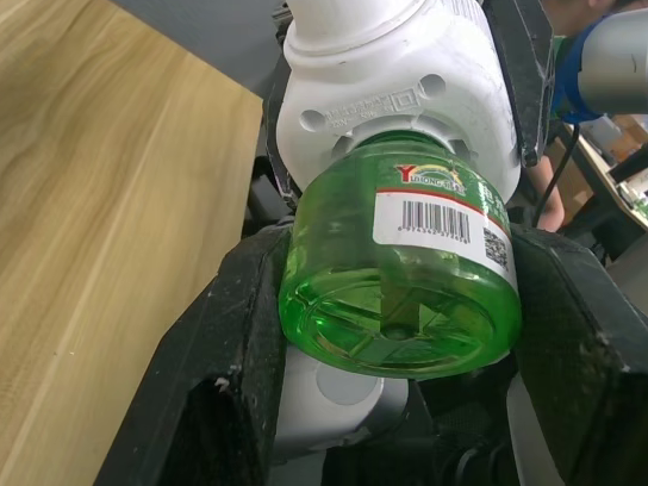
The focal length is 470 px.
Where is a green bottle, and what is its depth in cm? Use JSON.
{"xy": [398, 288], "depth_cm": 7.2}
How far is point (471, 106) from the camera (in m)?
0.10
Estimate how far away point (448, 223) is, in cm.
7.4
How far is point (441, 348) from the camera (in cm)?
8.4
